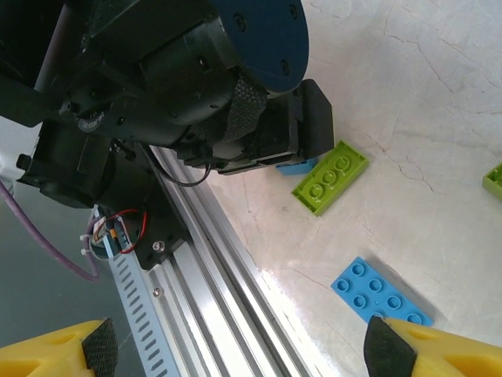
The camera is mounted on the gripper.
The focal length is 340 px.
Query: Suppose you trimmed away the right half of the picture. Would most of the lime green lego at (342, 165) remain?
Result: no
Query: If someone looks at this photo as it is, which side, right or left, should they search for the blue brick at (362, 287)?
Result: right
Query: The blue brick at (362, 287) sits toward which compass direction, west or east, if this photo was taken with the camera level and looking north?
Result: east
